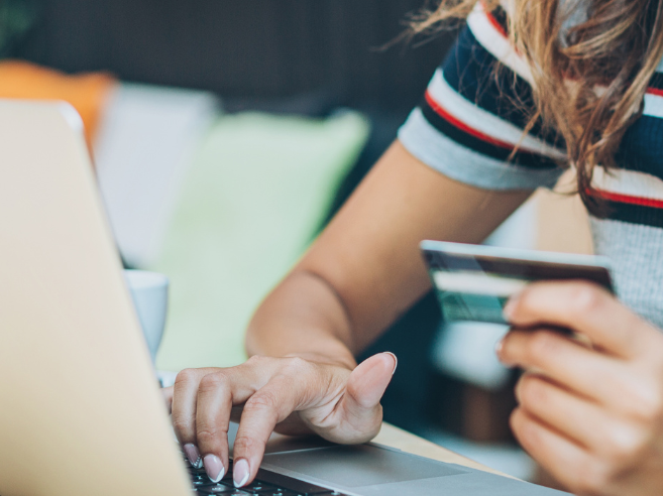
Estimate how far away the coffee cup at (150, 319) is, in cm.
89.7
